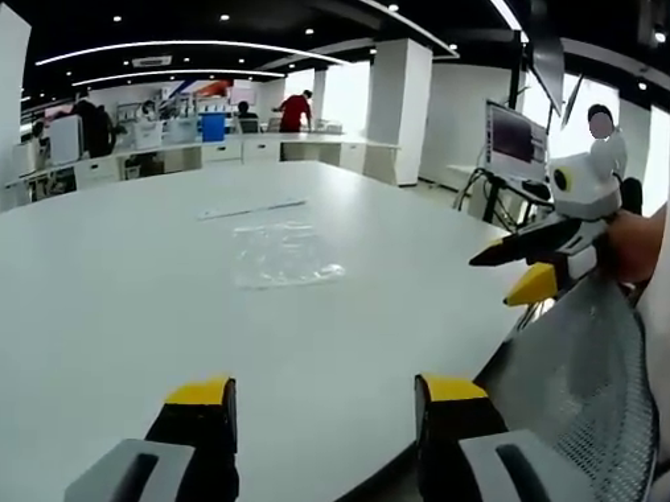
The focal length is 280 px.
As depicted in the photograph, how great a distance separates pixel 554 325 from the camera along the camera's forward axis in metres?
0.24

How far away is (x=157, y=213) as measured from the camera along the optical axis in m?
0.58

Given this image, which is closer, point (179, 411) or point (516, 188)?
point (179, 411)

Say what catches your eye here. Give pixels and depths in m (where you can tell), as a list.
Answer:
- thin pale strip (253,209): 0.652 m
- clear plastic zip bag (284,251)
- large white table (50,328)

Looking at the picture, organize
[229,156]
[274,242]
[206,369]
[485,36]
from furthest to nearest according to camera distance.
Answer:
1. [485,36]
2. [229,156]
3. [274,242]
4. [206,369]

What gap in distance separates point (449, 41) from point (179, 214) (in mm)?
4963

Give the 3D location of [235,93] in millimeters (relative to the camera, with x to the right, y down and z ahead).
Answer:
(-2276, -3690, 5478)

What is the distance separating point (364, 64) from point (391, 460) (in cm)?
621.0

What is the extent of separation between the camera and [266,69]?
18.932 feet

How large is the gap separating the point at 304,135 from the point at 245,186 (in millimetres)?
3013

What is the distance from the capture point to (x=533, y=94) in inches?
114.51

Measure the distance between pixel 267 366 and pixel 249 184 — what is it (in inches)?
28.89

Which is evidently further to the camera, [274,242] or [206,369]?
[274,242]

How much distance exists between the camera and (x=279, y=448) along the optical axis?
17.9 cm

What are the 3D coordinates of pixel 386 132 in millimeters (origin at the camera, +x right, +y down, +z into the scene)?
(860, -1930, 4244)

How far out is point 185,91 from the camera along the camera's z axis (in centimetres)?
534.2

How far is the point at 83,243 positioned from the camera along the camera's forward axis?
1.329 ft

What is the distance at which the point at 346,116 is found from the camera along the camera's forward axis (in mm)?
5437
